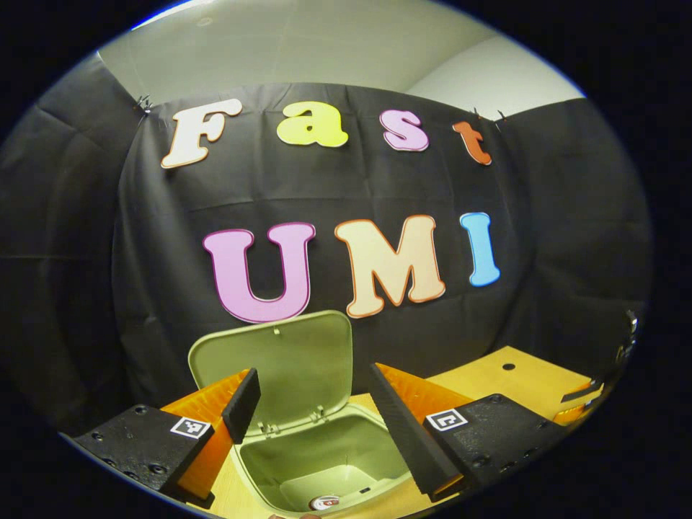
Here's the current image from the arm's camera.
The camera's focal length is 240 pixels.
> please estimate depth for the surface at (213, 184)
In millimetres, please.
520 millimetres
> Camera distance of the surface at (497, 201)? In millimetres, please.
796 millimetres
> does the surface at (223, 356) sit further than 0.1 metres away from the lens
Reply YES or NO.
YES
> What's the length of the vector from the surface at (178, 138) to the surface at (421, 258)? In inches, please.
35.2 inches
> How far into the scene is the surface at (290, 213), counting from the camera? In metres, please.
0.578 metres
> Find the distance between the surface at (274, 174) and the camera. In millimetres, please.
570 millimetres
